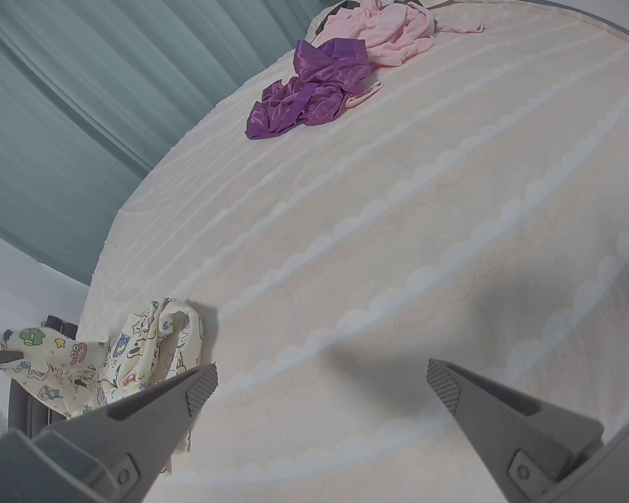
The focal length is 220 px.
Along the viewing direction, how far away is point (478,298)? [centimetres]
Approximately 11.7 centimetres.
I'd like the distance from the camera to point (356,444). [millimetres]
Approximately 108 millimetres.
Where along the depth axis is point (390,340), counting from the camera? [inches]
Approximately 5.2 inches.
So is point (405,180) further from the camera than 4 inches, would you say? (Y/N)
Y.
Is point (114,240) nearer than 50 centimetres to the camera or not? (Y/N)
N.
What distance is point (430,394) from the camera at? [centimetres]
Approximately 10.5 centimetres.
